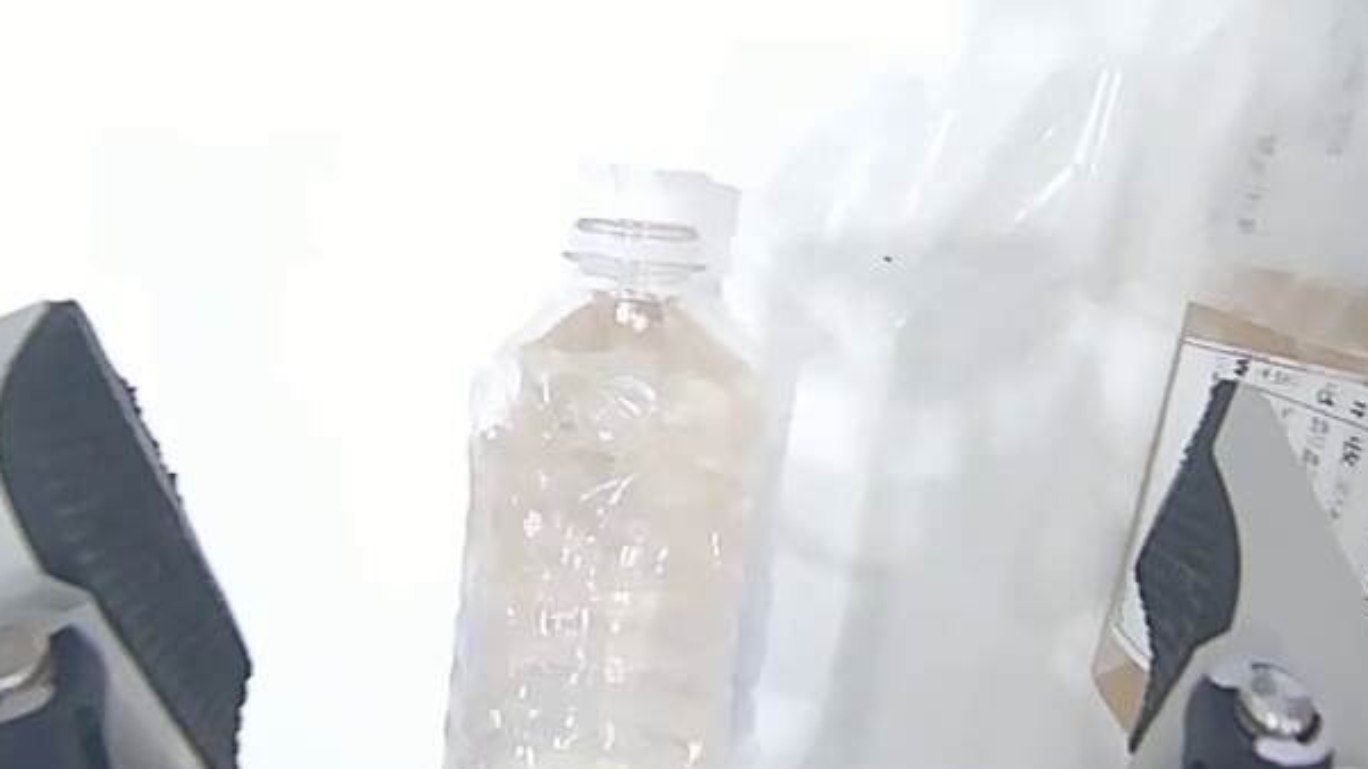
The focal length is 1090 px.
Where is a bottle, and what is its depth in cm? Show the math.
Location: (620, 431)
Opposite edges: (464, 562), (745, 588)
Size in the image = sqrt((745 - 464)^2 + (588 - 562)^2) = 282 px
Actual size: about 7.0 cm
Depth = focal length * actual size / size in the image = 1090 * 7.0 / 282 = 27.1 cm
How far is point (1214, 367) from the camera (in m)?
0.245
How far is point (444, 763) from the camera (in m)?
0.275
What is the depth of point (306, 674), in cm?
29.9
